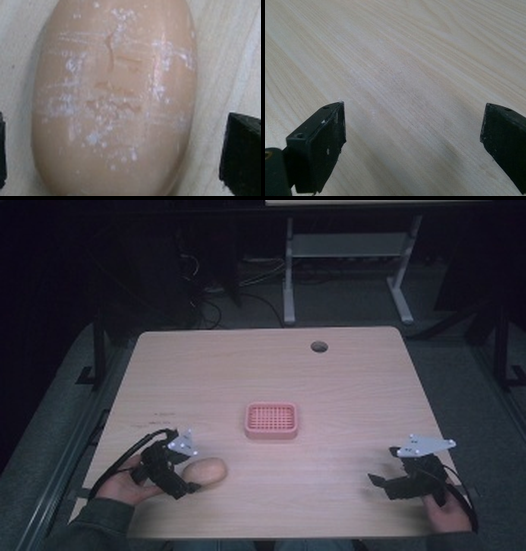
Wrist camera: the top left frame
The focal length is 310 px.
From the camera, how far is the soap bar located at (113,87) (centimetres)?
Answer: That's 10.7 cm.
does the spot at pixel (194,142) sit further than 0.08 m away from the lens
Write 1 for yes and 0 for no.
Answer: 1
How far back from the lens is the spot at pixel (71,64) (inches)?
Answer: 4.2 in, roughly.
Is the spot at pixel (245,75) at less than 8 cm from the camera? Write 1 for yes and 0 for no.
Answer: 0
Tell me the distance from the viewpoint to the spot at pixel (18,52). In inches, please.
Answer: The camera is 5.2 in from the spot at pixel (18,52).
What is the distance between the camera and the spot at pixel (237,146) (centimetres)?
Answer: I'd say 9.3 cm.
